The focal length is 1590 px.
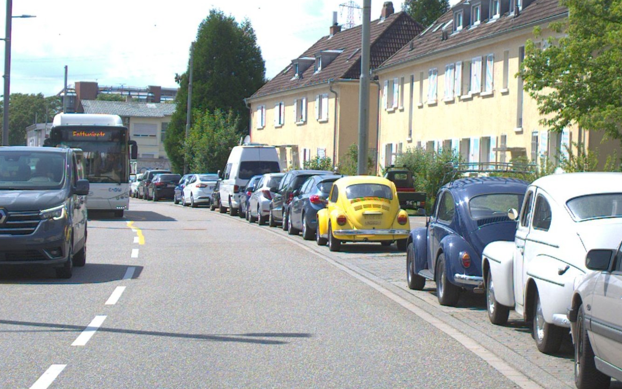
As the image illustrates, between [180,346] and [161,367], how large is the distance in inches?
61.6

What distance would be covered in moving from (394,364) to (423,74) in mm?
56950

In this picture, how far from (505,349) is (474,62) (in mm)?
47347

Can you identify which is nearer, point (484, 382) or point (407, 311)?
point (484, 382)

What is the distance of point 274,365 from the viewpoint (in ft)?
41.9

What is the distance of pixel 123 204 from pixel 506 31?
15.5m

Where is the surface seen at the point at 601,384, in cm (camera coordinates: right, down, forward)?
(197, 128, 1077)

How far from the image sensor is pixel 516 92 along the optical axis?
181 ft

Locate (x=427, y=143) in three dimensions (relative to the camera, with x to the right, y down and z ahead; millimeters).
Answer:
(4989, -2195, 68396)

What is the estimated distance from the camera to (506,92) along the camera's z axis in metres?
56.5

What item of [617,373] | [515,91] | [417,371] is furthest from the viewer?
[515,91]

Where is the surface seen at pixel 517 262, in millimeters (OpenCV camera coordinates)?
(1974, 653, 15245)

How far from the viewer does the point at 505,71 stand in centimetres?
5643

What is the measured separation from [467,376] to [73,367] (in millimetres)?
3114

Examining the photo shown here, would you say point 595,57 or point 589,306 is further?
point 595,57

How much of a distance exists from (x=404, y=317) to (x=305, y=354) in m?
3.68

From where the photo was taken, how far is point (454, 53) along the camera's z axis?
208 ft

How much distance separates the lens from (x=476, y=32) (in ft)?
208

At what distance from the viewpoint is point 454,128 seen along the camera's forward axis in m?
63.9

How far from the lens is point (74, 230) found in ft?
75.5

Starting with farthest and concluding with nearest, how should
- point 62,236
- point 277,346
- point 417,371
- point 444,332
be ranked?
point 62,236 > point 444,332 > point 277,346 > point 417,371

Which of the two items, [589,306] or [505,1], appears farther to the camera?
[505,1]

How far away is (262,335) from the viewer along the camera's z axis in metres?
15.2
